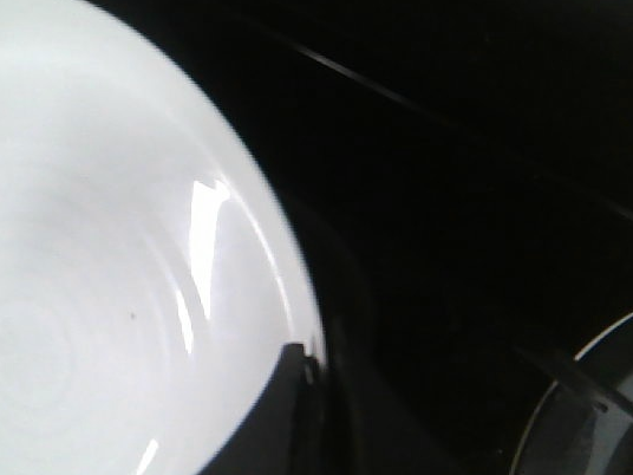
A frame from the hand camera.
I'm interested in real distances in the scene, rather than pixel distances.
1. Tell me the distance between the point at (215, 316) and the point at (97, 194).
0.040 metres
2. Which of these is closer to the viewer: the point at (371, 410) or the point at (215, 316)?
The point at (371, 410)
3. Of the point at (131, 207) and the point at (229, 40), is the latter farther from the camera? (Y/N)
Y
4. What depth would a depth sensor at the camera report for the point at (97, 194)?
0.134 metres
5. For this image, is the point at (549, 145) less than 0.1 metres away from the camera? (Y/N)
N
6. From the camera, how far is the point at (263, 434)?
0.076 metres
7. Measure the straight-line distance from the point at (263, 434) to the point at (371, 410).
0.015 metres
